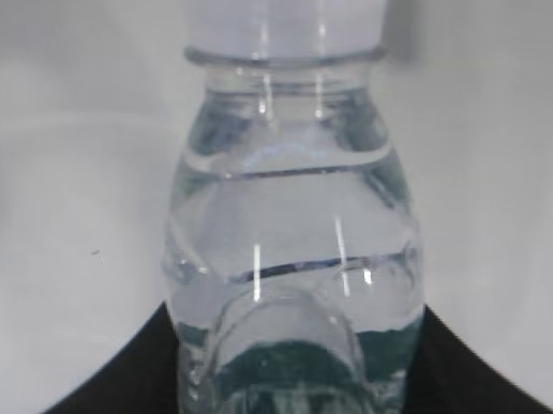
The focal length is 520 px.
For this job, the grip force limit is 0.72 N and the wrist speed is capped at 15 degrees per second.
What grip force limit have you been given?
The grip force limit is 0.72 N.

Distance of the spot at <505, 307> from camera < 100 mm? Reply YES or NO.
NO

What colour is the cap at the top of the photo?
The cap is white.

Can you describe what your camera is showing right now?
A clear plastic bottle with a white cap and clear liquid inside is seen up close against a plain pale surface, with dark shapes at the lower edge of the view.

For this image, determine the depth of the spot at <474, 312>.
I'd say 212 mm.

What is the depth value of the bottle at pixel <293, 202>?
Depth: 206 mm.

